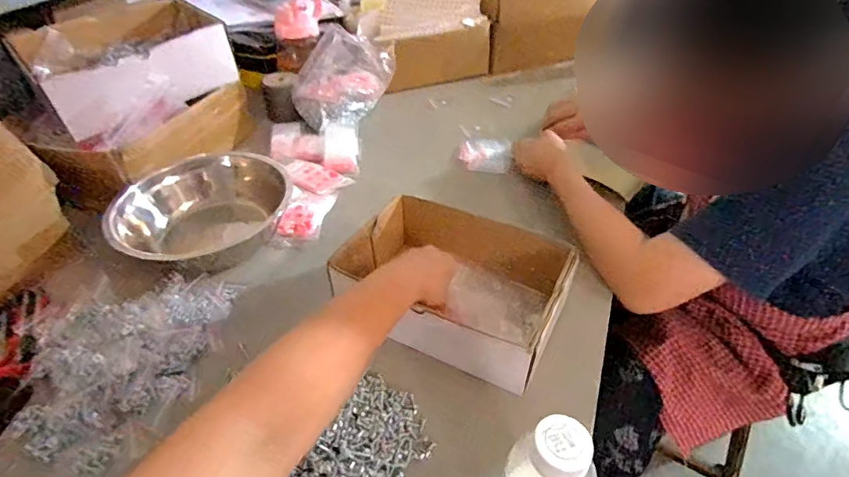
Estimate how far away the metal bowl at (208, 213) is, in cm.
72.1
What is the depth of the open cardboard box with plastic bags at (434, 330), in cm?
60.6
